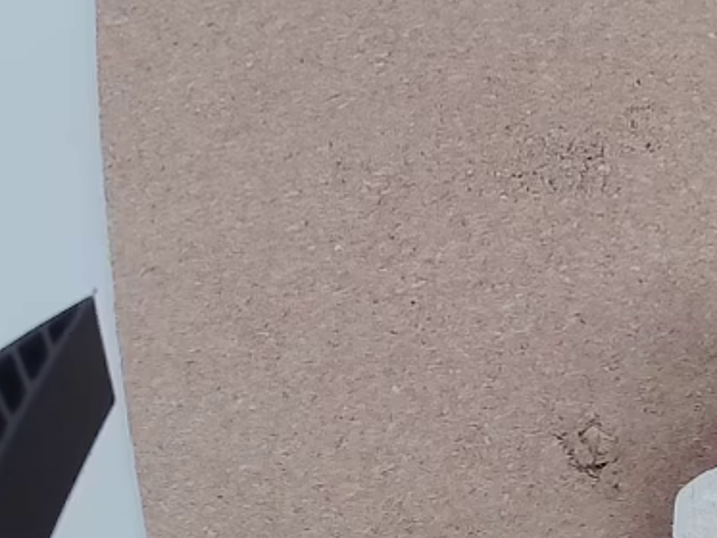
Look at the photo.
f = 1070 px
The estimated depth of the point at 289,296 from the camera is 27 cm.
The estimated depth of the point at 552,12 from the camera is 27 cm.
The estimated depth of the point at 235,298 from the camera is 28 cm.
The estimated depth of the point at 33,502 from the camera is 11 cm.
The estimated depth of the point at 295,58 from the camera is 28 cm.
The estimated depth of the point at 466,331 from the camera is 26 cm.
